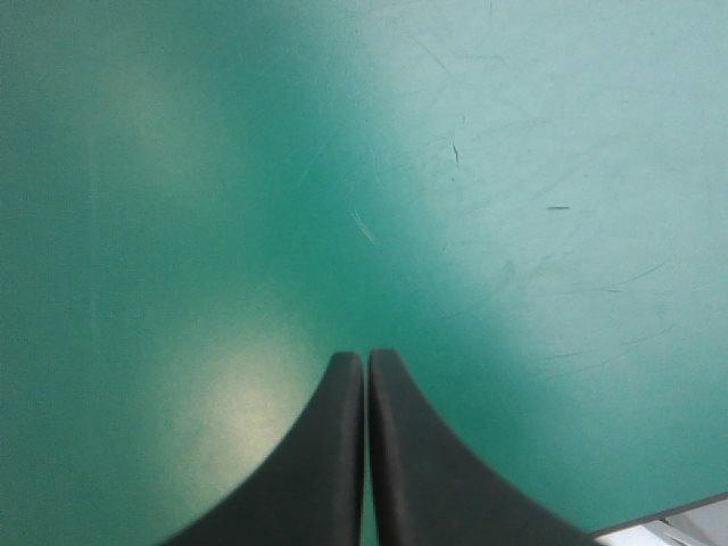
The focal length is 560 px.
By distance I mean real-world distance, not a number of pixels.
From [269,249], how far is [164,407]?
90 millimetres

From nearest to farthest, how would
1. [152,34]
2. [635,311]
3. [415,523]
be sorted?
[415,523]
[635,311]
[152,34]

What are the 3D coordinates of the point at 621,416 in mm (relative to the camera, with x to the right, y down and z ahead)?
(107, 70, 231)

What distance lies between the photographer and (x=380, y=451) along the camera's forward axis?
0.286ft

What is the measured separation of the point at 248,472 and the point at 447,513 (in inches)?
8.56

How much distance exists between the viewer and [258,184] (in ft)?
0.897

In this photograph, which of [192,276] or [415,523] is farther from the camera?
[192,276]

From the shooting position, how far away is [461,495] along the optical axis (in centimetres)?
6.8

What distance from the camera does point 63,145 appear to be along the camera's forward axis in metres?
0.297

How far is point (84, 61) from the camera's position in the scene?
0.983 feet

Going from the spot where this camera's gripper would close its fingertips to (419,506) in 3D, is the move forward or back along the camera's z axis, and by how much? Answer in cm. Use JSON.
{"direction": "back", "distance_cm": 5.5}

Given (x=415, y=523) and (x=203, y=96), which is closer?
(x=415, y=523)

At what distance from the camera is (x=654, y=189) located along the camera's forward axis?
0.239 metres

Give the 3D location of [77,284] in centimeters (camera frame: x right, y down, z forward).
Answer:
(-14.2, 2.0, 28.6)

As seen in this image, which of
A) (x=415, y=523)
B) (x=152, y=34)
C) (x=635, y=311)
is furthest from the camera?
(x=152, y=34)

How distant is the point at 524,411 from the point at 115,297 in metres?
0.201

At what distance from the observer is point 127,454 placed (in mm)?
271

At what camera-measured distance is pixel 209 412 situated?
26.5 centimetres

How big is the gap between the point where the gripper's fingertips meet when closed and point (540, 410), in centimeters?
14.4

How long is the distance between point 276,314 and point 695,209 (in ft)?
0.611

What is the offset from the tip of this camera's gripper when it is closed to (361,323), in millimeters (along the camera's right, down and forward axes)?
(-1, 4, 136)

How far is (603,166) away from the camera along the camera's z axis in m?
0.244

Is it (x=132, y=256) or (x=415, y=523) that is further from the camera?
(x=132, y=256)

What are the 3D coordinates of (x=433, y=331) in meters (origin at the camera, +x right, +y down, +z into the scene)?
(0.033, 0.038, 0.249)

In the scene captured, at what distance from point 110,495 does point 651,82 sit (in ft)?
1.015

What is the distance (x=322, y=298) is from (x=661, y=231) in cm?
14.8

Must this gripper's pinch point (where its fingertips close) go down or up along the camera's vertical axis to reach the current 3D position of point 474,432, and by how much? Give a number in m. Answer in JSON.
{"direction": "down", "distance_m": 0.049}
